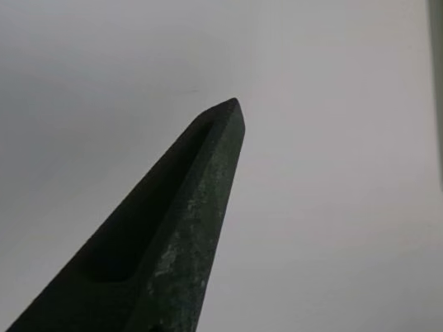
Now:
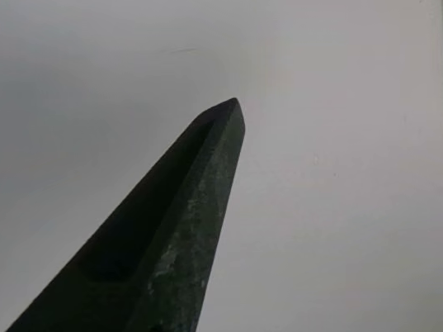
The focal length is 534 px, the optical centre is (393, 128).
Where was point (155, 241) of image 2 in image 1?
on the gripper
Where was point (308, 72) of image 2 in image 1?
[303, 112]
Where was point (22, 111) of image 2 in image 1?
[37, 146]
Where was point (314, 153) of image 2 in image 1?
[308, 187]
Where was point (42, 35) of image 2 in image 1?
[58, 76]
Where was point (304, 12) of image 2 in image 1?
[301, 56]
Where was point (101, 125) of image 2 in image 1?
[110, 160]
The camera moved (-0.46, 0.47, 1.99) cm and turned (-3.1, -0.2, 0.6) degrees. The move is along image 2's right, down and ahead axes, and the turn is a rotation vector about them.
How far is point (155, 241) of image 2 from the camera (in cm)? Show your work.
Match in image 1: it moves with the camera, so can't triangulate
Depth ≈ 8.0 cm
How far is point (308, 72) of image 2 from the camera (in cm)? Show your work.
Match in image 1: (303, 112)
Lens distortion: small
Without the rotation = (303, 112) rotated by (3.1, 0.2, -0.6) degrees = (304, 84)
Disparity in y = 84 − 72 = 12 px
Pixels from centre = 84 − 128 = -44 px
Depth = (focal length × move down − pixels from centre × move ahead) / disparity = (534 × 0.47 − (-44) × 1.99) / 12 = (250.98 − (-87.56)) / 12 = 338.54 / 12 = 28.2 cm
